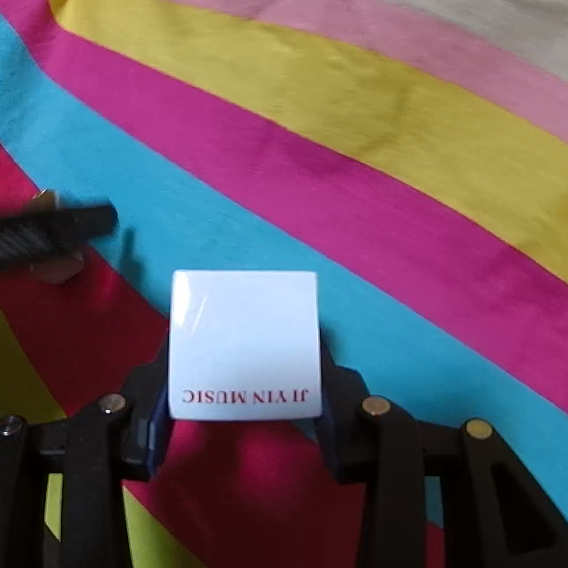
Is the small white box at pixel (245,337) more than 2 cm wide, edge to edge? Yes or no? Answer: yes
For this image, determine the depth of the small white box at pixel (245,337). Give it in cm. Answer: 9 cm
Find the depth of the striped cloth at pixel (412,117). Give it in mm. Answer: 127 mm
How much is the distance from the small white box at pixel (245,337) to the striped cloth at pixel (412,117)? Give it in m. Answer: 0.11 m
